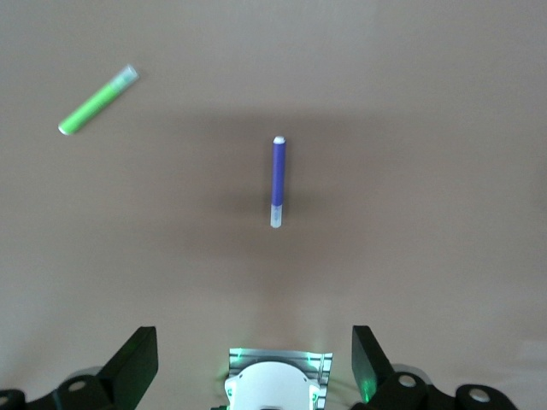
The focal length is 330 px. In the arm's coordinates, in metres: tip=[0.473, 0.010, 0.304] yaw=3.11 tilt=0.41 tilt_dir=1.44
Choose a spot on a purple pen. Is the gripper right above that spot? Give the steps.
Purple pen: pixel (278, 153)
Where the gripper would land: (276, 146)
Offset right in the picture: about 0.002 m
Offset up in the picture: about -0.010 m
Picture right, in the arm's axes = (cos(yaw), sin(yaw)) = (cos(3.11), sin(3.11)) = (-1.000, 0.032)
Picture up, in the arm's axes = (-sin(yaw), cos(yaw)) = (-0.032, -1.000)
Move = offset right * picture right + offset up * picture up = 0.002 * (-1.000, 0.032) + (-0.010) * (-0.032, -1.000) = (-0.002, 0.010) m
Goal = tip + move = (0.473, 0.010) + (-0.002, 0.010) = (0.471, 0.020) m
Distance to move = sqrt((-0.002)^2 + 0.010^2) = 0.010 m
Lined up (within 0.02 m)? 0.010 < 0.02, so yes
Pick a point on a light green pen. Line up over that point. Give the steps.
Light green pen: pixel (128, 76)
Where the gripper would land: (276, 146)
Offset right in the picture: about -0.178 m
Offset up in the picture: about 0.087 m
Picture right, in the arm's axes = (cos(yaw), sin(yaw)) = (cos(3.11), sin(3.11)) = (-1.000, 0.032)
Picture up, in the arm's axes = (-sin(yaw), cos(yaw)) = (-0.032, -1.000)
Move = offset right * picture right + offset up * picture up = -0.178 * (-1.000, 0.032) + 0.087 * (-0.032, -1.000) = (0.175, -0.093) m
Goal = tip + move = (0.473, 0.010) + (0.175, -0.093) = (0.648, -0.083) m
Distance to move = sqrt(0.175^2 + (-0.093)^2) = 0.198 m
Lined up already (within 0.02 m)? 0.198 >= 0.02, so no
